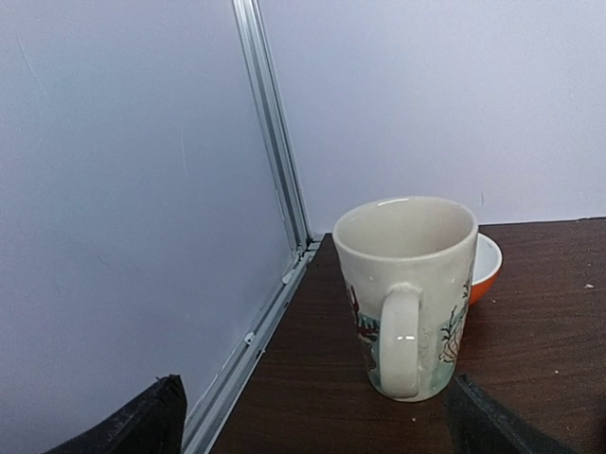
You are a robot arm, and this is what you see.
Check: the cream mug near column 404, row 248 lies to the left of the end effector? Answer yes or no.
No.

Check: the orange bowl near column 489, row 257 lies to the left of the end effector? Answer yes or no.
No.

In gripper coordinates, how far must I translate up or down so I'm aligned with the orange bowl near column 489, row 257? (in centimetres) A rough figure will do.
The up/down offset of the orange bowl near column 489, row 257 from the tool axis, in the end effector's frame, is 5 centimeters down.

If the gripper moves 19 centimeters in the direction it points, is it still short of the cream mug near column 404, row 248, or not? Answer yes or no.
No.

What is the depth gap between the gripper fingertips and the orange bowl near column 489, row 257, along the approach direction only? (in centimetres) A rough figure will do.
The forward distance from the fingertips along the gripper's pointing direction to the orange bowl near column 489, row 257 is 19 centimeters.

